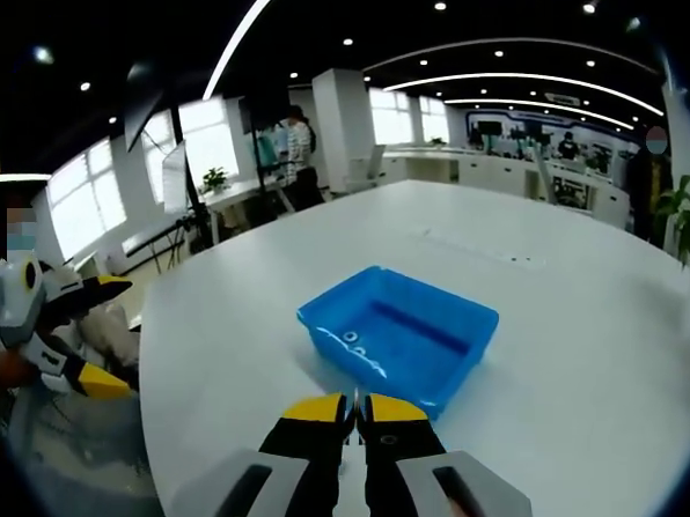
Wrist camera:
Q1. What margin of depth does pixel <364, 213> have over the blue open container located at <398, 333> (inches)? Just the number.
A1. 17.4

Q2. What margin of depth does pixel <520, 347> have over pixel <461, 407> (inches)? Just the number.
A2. 1.5

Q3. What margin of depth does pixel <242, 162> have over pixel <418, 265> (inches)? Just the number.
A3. 142.0

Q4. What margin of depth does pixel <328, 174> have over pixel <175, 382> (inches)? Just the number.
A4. 164.6

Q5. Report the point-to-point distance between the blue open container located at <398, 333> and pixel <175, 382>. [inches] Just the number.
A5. 11.3

